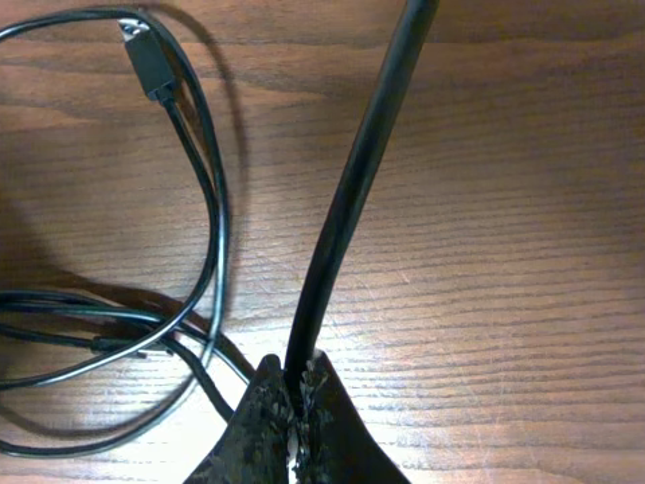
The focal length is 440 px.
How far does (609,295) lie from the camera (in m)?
0.20

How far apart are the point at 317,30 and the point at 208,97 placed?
55mm

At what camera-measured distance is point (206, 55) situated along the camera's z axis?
0.19 meters

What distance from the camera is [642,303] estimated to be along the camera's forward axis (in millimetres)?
196

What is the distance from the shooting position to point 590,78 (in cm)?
19.1

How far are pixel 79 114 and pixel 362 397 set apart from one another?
0.18 m

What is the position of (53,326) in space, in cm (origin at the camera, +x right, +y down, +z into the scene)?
(-12.4, 3.9, 18.9)

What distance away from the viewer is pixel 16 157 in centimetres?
18.5

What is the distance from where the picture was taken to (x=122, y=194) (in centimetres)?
18.8

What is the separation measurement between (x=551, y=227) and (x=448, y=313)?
57 mm

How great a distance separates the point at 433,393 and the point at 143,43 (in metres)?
0.20

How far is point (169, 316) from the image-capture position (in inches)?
7.50

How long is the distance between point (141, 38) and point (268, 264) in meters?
0.11

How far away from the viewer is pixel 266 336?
192 millimetres

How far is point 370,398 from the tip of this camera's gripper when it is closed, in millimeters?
110

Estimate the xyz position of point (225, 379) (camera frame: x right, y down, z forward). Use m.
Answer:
(-0.044, 0.062, 0.193)

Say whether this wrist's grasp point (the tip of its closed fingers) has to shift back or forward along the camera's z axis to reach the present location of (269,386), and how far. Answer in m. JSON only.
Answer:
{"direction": "back", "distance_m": 0.017}

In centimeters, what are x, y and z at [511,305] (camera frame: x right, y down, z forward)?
(8.1, 2.7, 19.5)

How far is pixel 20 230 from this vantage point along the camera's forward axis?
0.19 m

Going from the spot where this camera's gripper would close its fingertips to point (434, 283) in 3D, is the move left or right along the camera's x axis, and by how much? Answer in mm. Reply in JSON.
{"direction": "right", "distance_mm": 56}

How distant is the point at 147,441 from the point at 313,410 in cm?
16.1

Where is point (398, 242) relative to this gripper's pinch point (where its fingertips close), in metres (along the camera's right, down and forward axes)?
(0.041, -0.034, 0.098)
